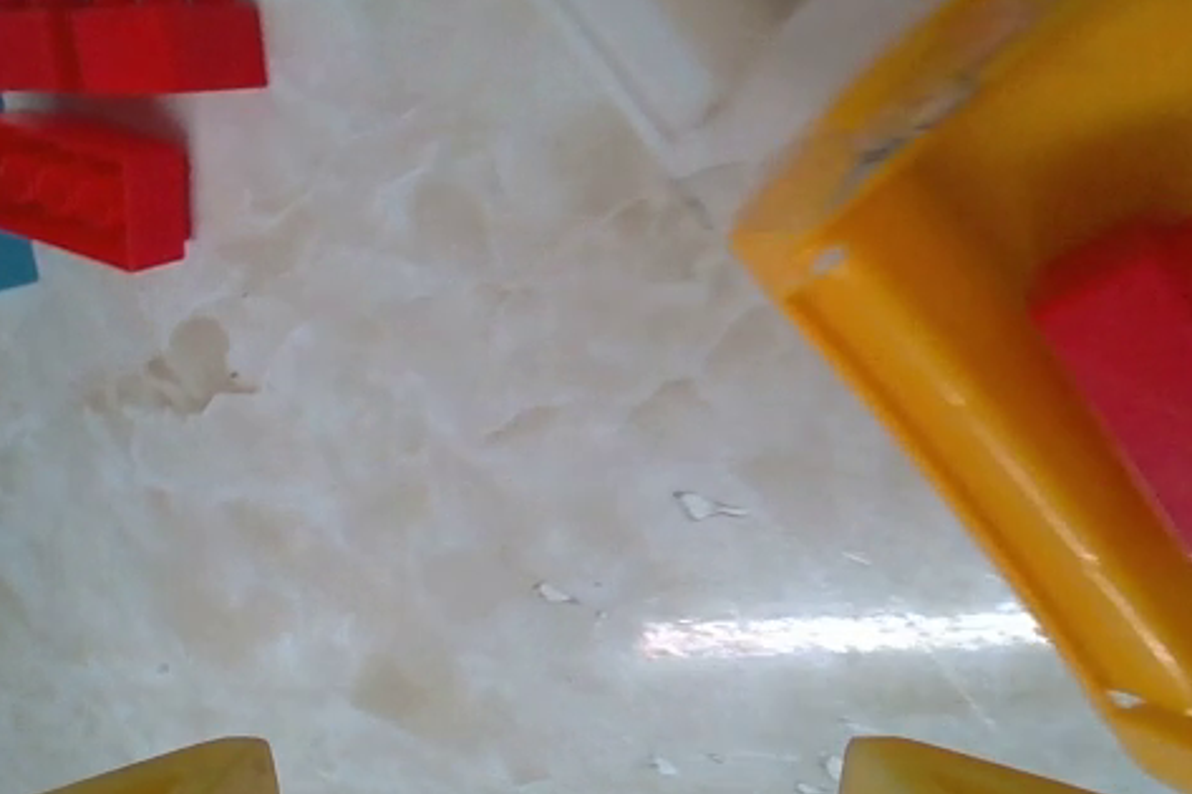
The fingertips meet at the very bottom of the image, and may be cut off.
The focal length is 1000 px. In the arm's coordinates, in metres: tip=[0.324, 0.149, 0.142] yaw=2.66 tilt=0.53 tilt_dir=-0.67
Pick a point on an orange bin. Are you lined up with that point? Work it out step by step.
Orange bin: at (931, 376)
Spot straight below the gripper: (880, 387)
Offset right in the image: about 0.016 m
Offset up in the image: about 0.017 m
Image right, in the arm's axes = (cos(yaw), sin(yaw)) = (cos(2.66), sin(2.66)) = (-0.886, 0.463)
Image up, in the arm's axes = (-sin(yaw), cos(yaw)) = (-0.463, -0.886)
Move = offset right * image right + offset up * image up = 0.016 * (-0.886, 0.463) + 0.017 * (-0.463, -0.886) = (-0.022, -0.008) m
Goal = tip + move = (0.324, 0.149) + (-0.022, -0.008) = (0.302, 0.141) m
Length of the move = sqrt((-0.022)^2 + (-0.008)^2) = 0.023 m
Lined up (within 0.02 m)? 0.023 >= 0.02, so no
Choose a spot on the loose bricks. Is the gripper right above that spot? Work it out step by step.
Loose bricks: at (61, 137)
Spot straight below the gripper: (880, 387)
Offset right in the image: about -0.210 m
Offset up in the image: about 0.043 m
Image right, in the arm's axes = (cos(yaw), sin(yaw)) = (cos(2.66), sin(2.66)) = (-0.886, 0.463)
Image up, in the arm's axes = (-sin(yaw), cos(yaw)) = (-0.463, -0.886)
Move = offset right * image right + offset up * image up = -0.210 * (-0.886, 0.463) + 0.043 * (-0.463, -0.886) = (0.166, -0.135) m
Goal = tip + move = (0.324, 0.149) + (0.166, -0.135) = (0.490, 0.014) m
Length of the move = sqrt(0.166^2 + (-0.135)^2) = 0.214 m
Lined up (within 0.02 m)? 0.214 >= 0.02, so no
